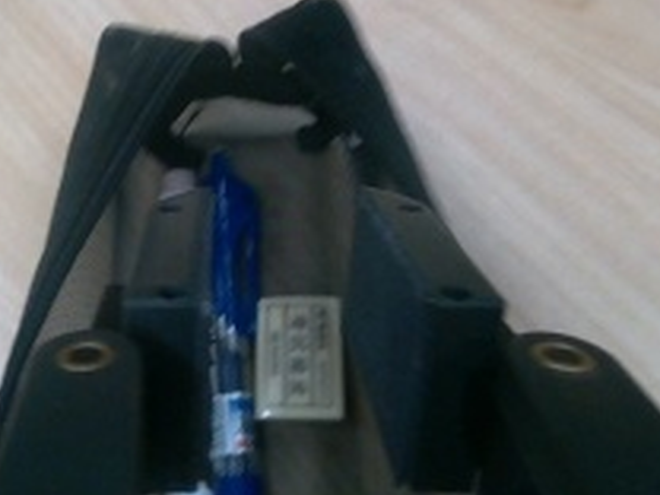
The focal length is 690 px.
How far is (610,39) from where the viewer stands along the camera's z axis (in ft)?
0.78

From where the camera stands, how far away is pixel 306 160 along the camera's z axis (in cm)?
21.9

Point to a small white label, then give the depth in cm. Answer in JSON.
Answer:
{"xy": [299, 360], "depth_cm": 19.7}

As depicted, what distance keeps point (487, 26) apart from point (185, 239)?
0.18m

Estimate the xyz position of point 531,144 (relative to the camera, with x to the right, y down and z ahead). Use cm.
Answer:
(6.1, -3.2, 22.4)

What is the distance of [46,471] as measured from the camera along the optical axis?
54mm

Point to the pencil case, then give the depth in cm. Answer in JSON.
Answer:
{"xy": [242, 138], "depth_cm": 22.0}

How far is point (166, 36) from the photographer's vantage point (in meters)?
0.16

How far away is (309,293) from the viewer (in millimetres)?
204

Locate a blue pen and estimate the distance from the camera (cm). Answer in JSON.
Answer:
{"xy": [233, 315], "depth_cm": 19.2}

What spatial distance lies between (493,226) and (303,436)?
0.271 ft

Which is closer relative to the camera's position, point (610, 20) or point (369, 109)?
point (369, 109)

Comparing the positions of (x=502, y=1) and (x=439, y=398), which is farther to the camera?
(x=502, y=1)

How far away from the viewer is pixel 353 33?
0.17 m

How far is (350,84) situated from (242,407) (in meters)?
0.09

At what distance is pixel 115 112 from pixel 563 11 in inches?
6.41

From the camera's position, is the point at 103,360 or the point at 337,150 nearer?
the point at 103,360

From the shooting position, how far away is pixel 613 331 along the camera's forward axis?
0.20m

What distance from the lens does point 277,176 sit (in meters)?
0.22

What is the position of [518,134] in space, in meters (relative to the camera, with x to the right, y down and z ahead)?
(0.057, -0.035, 0.225)
